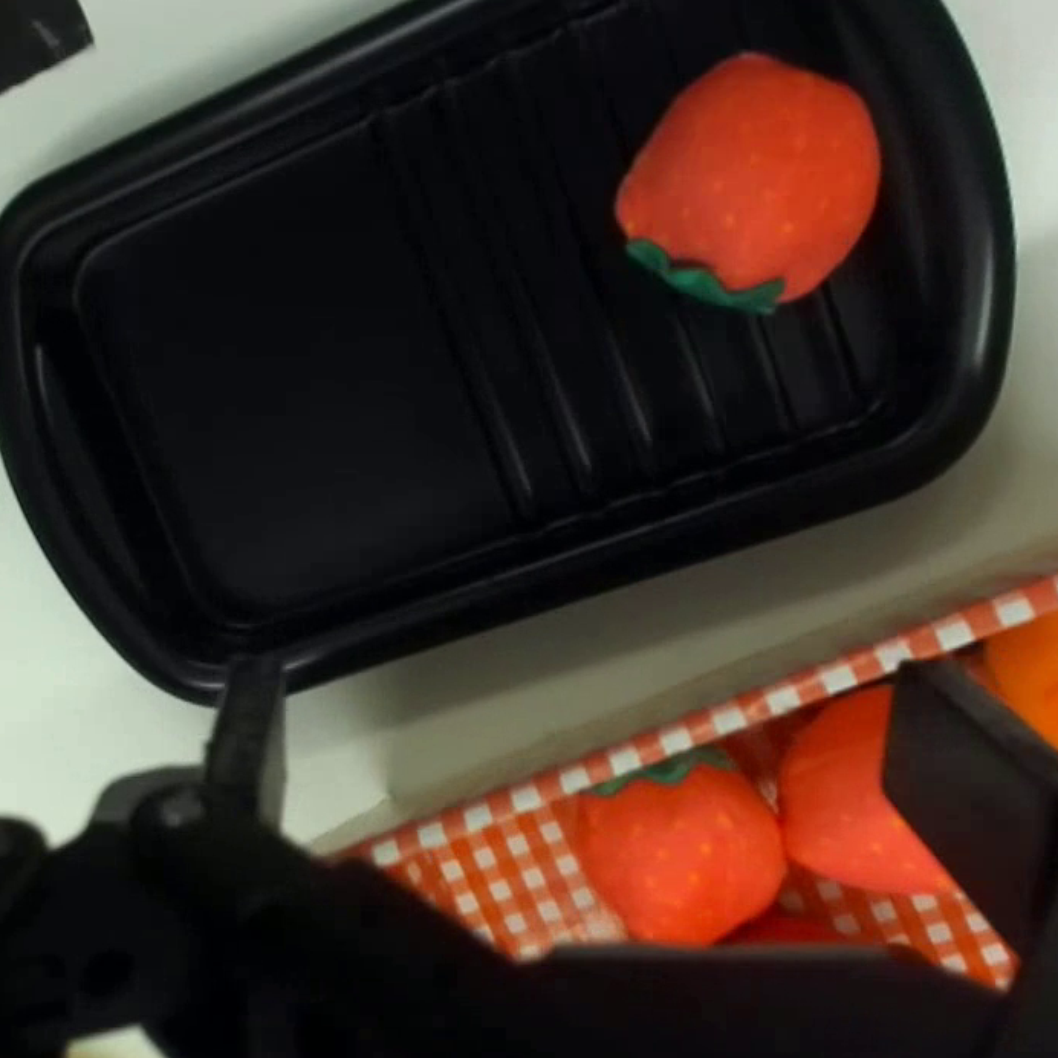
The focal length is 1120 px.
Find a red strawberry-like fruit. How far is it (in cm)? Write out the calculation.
Pixel: (749, 185)
Edge pixels: (685, 293), (825, 78)
Size in the image = √((825 − 685)² + (293 − 78)²) = 257 px
Real size ≈ 5.4 cm
Distance = focal length × real size ÷ size in the image = 1120 × 5.4 ÷ 257 = 23.5 cm
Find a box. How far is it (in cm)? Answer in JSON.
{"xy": [485, 861], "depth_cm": 33.1}
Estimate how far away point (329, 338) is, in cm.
31.0
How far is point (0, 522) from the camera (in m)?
0.348
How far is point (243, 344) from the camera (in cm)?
31.5
